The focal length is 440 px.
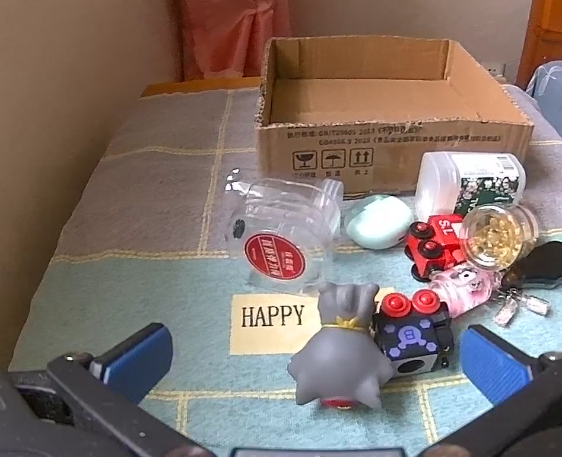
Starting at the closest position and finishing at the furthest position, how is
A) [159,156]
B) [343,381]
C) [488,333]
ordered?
[488,333] < [343,381] < [159,156]

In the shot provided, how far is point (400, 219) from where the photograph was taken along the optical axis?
0.347 meters

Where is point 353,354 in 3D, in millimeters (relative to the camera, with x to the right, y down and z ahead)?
(40, 71, 238)

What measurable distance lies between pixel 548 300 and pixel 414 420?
15.3 cm

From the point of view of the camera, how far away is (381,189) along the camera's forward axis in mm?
393

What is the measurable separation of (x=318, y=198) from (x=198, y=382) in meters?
0.157

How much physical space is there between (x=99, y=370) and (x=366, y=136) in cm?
29.9

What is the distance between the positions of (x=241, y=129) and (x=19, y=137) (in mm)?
251

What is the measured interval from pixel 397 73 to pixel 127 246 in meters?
0.416

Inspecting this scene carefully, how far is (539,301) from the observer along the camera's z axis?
28.9cm

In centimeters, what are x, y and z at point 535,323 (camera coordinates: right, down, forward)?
(18.8, 7.2, 28.5)

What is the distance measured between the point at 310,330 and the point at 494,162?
0.656 feet

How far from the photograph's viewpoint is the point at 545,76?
93.7cm

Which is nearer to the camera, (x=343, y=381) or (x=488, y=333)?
(x=488, y=333)

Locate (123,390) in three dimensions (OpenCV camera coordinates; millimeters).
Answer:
(-44, 44, 110)

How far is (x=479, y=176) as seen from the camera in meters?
0.324

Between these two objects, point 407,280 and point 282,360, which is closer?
point 282,360

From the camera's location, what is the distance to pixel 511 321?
289 mm

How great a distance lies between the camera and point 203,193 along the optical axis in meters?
0.414

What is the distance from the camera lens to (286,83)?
558 millimetres

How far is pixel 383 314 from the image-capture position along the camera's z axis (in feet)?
0.903

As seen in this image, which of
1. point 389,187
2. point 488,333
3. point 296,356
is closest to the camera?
point 488,333

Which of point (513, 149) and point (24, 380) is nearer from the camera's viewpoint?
point (24, 380)
